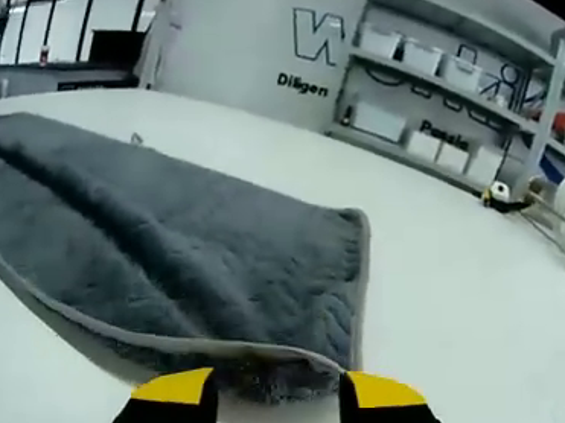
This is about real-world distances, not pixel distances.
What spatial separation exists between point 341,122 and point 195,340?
92.94 inches

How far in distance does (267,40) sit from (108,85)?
1.429 metres

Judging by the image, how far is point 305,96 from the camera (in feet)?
8.714

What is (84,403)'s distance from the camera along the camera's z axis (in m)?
0.105

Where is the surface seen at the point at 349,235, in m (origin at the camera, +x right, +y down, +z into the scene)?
(0.070, 0.024, 0.333)

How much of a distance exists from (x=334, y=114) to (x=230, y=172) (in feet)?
7.624

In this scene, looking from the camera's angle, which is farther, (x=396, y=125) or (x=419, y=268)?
(x=396, y=125)

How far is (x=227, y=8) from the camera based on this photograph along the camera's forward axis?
96.17 inches

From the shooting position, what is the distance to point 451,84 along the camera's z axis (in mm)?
1811

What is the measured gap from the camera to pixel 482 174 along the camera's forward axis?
2109 millimetres

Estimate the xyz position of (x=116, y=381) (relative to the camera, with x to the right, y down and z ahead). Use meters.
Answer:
(-0.079, 0.080, 0.123)

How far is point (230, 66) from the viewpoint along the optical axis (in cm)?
265.3

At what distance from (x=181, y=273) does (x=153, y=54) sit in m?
2.766

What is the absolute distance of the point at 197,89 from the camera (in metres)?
2.740

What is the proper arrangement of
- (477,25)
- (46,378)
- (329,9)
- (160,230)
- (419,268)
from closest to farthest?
(46,378)
(160,230)
(419,268)
(477,25)
(329,9)

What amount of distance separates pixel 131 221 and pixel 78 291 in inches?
3.03

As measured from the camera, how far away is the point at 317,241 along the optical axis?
30.7 centimetres

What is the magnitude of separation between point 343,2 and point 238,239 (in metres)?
2.800

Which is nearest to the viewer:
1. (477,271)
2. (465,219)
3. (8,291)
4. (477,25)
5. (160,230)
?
(8,291)

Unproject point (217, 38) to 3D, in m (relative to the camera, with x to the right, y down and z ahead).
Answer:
(-0.571, -1.561, 2.560)

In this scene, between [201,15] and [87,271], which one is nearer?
[87,271]

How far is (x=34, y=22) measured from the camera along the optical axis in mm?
3473

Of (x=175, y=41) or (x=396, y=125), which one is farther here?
(x=175, y=41)
